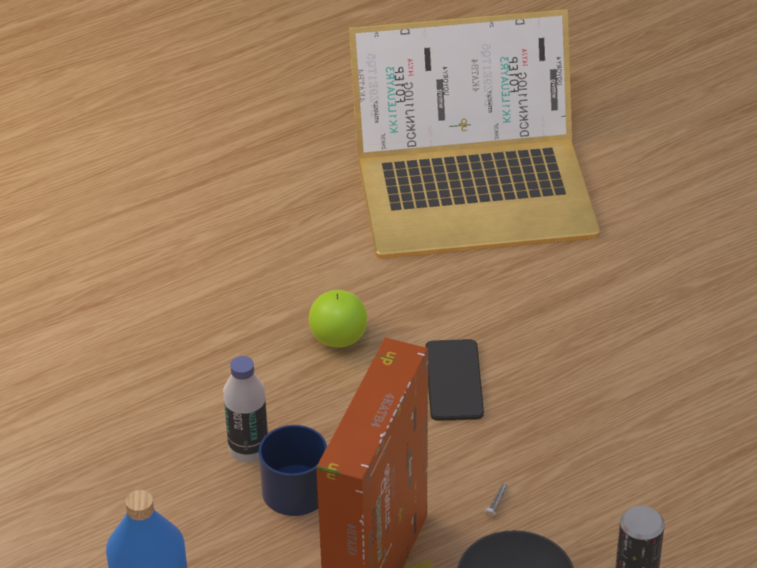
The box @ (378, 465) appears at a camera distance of 2.4 meters.
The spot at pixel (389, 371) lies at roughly 2.5 meters from the camera.
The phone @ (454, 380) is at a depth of 2.9 meters.
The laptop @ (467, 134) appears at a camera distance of 3.2 meters.
